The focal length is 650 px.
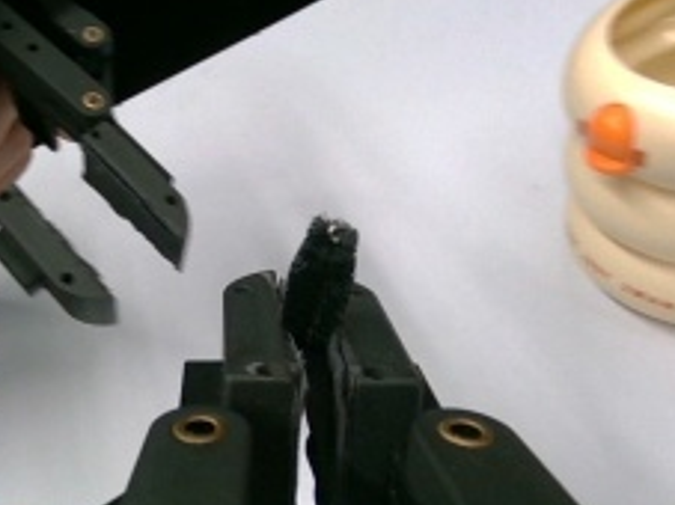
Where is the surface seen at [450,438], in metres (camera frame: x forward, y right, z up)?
(0.074, 0.012, -0.021)

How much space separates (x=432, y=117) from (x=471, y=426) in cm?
32.8

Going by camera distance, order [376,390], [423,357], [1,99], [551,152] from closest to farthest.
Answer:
1. [376,390]
2. [1,99]
3. [423,357]
4. [551,152]

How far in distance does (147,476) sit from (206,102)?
43.9 cm

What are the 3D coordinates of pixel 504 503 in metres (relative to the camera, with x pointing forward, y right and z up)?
(0.063, 0.015, -0.024)

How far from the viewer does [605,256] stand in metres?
0.259

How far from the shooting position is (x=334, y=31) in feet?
1.606

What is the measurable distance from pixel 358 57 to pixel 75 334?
26.3cm

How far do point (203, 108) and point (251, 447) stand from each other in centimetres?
43.0

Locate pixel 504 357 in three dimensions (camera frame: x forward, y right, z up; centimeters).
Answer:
(27.1, 6.5, -4.3)

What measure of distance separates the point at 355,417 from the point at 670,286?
19.8 centimetres

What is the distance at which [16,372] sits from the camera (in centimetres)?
33.7

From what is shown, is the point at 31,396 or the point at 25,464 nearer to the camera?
the point at 25,464

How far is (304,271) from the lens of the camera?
0.285 feet

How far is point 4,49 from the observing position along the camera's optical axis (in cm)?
17.4

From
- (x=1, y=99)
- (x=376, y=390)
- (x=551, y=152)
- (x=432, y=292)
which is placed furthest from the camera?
(x=551, y=152)

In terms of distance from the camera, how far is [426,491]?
0.227 feet

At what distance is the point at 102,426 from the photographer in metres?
0.297

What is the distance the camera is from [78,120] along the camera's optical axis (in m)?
0.178

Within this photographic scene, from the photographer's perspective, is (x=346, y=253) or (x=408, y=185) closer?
(x=346, y=253)

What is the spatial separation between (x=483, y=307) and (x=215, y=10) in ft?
1.883

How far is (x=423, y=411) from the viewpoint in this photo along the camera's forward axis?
0.263 ft
